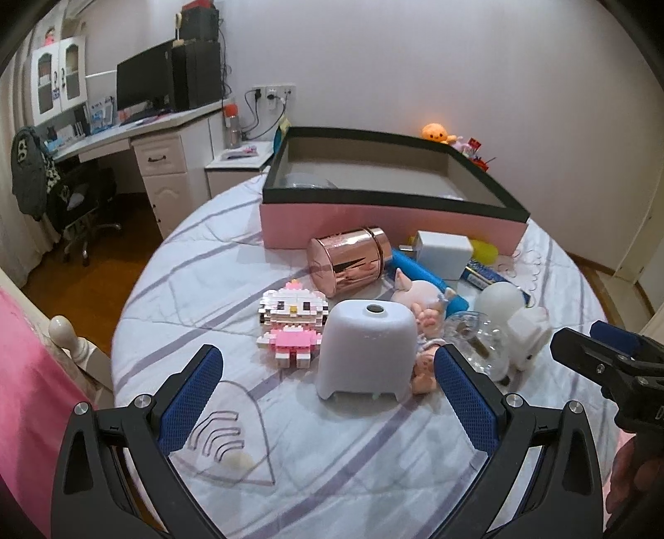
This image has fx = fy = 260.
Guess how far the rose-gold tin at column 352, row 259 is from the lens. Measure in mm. 175 mm
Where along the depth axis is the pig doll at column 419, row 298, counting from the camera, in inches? 6.0 in
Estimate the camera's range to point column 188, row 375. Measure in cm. 7.9 cm
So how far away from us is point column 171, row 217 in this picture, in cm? 111.6 cm
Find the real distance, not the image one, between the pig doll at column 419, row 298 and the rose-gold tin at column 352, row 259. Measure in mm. 53 mm
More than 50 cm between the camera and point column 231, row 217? nope
